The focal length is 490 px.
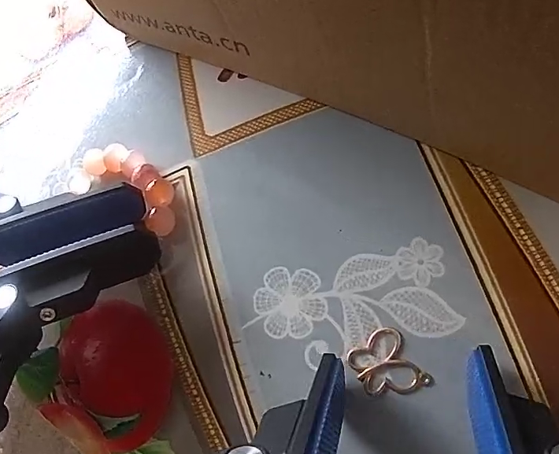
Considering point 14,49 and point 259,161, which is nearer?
point 259,161

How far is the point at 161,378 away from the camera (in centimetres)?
14.5

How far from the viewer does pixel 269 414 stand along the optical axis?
9.6 centimetres

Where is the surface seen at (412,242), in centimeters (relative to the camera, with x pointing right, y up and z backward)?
(3.8, -0.4, -13.4)

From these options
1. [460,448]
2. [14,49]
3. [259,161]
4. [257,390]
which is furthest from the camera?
[14,49]

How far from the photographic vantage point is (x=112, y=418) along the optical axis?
147 mm

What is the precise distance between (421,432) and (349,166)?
0.268 ft

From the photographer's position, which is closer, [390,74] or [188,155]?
[390,74]

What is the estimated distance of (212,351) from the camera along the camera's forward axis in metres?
0.143

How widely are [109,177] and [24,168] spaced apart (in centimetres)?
5.9

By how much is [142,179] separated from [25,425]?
106mm

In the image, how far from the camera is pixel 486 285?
0.124 meters

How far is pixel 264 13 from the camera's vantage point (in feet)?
0.397

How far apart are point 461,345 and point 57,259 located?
118 millimetres

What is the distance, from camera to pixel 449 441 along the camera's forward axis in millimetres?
114

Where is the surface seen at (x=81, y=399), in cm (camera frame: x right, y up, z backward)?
(-7.3, -5.8, -15.3)

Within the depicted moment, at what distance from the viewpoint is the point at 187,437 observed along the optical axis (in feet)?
0.449

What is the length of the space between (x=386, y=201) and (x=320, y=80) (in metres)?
0.042

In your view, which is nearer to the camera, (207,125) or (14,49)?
(207,125)

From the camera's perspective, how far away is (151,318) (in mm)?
153

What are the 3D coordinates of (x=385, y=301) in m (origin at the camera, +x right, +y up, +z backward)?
(0.029, -0.021, -0.131)

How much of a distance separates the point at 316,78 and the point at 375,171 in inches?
1.33

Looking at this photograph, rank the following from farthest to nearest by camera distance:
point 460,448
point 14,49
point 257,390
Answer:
point 14,49 → point 257,390 → point 460,448
